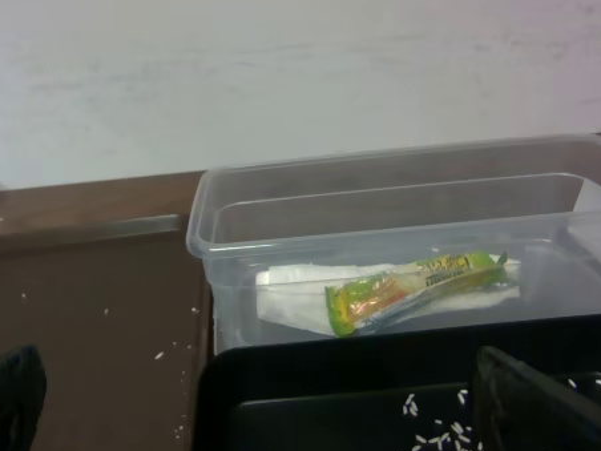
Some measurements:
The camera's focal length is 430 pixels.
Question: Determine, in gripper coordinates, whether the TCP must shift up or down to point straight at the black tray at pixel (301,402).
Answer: Down.

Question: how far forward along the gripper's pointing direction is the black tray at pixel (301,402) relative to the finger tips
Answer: 0.136 meters.

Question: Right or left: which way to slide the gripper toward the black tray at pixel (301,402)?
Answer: Right.

